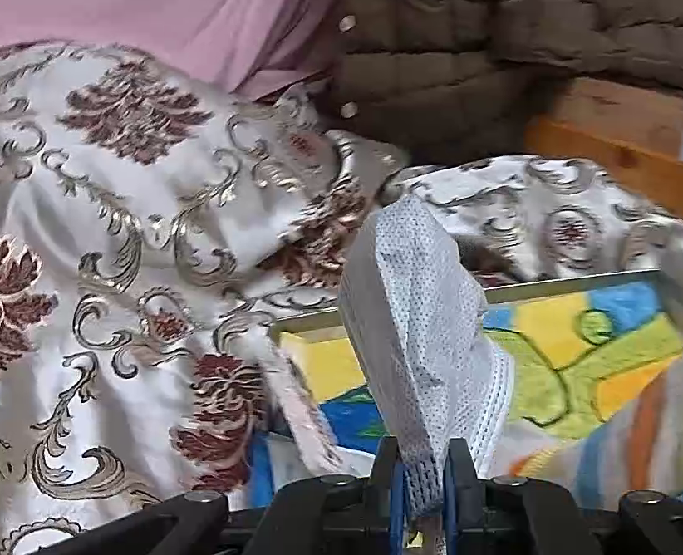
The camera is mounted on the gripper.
- What is the depth value of point (505, 185)? In centimetres, please. Round it. Digits only.
= 71
- What is the depth value of point (238, 315)? In centimetres, please. Round it. Digits only.
= 59
- What is the depth value of point (132, 36)? In centimetres, please. Round it. Digits only.
= 95
- What is the depth value of point (597, 319)? In centimetres, please. Round it. Digits only.
= 51
- What is the depth value of point (253, 247)? In centimetres, please. Round it. Digits only.
= 62
- What is the depth value of point (262, 22)? In centimetres, please. Round it. Digits only.
= 105
- Point (221, 535) is how far from the camera? In centimetres, please. Round it. Digits only.
= 9
- how far is it point (597, 319) to point (505, 185)
In centimetres, please. Round it. Digits only.
= 25
